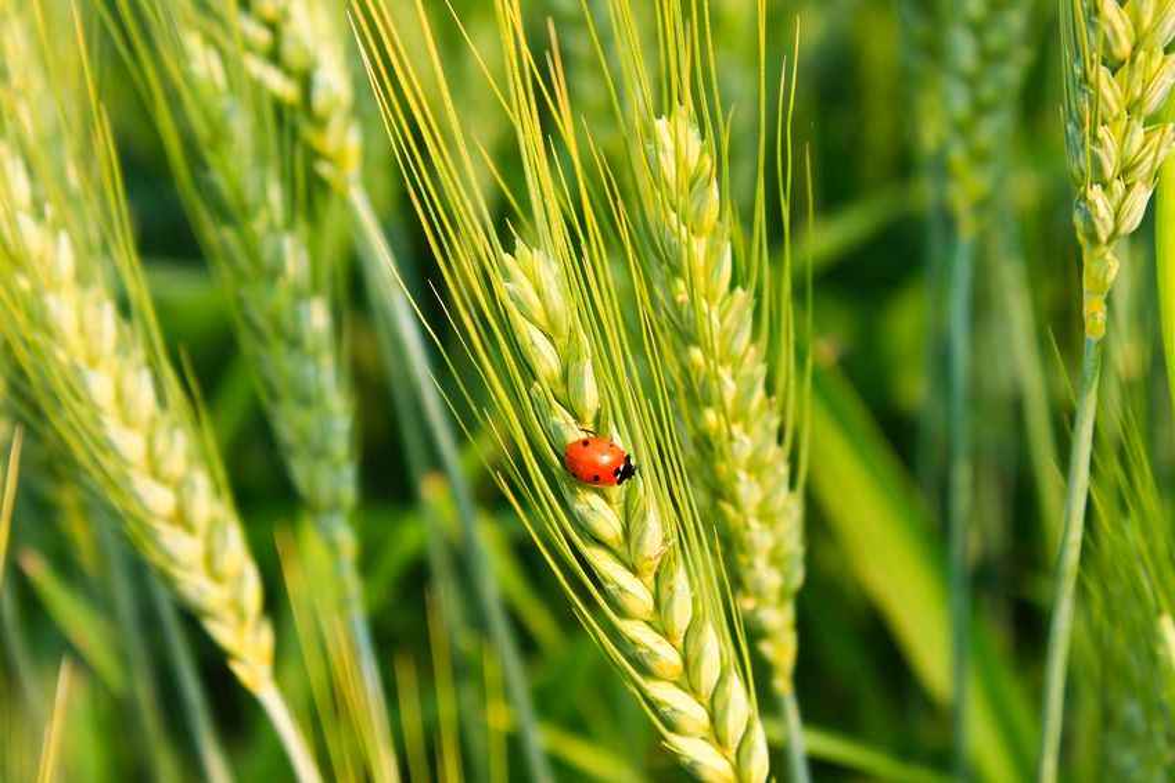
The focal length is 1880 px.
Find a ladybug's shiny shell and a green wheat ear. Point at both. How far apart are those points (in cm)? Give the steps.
Ladybug's shiny shell: at (597, 462), depth ≈ 19.1 cm
Green wheat ear: at (726, 390), depth ≈ 20.5 cm
Offset across the image ≈ 1.6 cm
Depth offset = 20.5 − 19.1 = 1.4 cm
Distance = √(offset across the image² + depth offset²) = √(1.6² + 1.4²) = 2.1 cm
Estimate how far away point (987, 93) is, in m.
0.26
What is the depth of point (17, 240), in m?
0.22
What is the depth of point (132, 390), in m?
0.23
